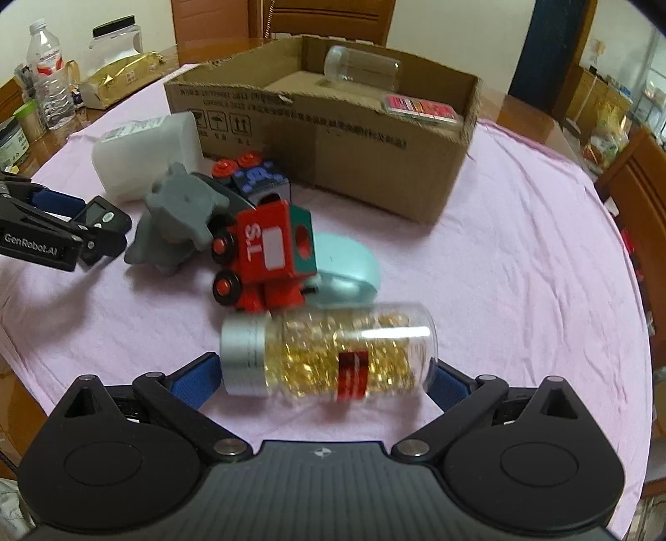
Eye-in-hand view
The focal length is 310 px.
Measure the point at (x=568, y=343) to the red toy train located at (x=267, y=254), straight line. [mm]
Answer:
Just about 211 millimetres.
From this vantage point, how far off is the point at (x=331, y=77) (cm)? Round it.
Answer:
Looks like 33 centimetres.
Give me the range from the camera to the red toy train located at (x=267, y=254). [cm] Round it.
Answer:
Its depth is about 14 centimetres.
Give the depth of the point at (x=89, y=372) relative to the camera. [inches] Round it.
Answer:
Roughly 6 inches.
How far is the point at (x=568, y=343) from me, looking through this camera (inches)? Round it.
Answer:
Approximately 7 inches.
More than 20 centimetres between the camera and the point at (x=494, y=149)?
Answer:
yep
